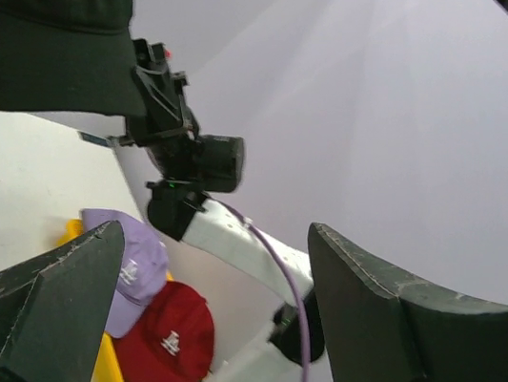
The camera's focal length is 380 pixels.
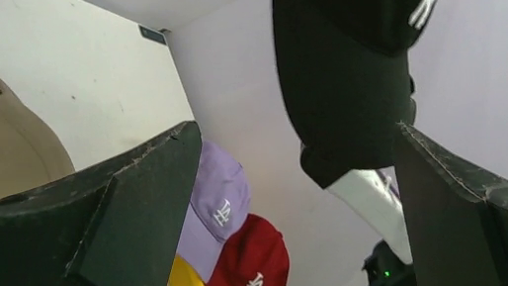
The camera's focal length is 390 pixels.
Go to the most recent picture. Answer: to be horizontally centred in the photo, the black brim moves left.
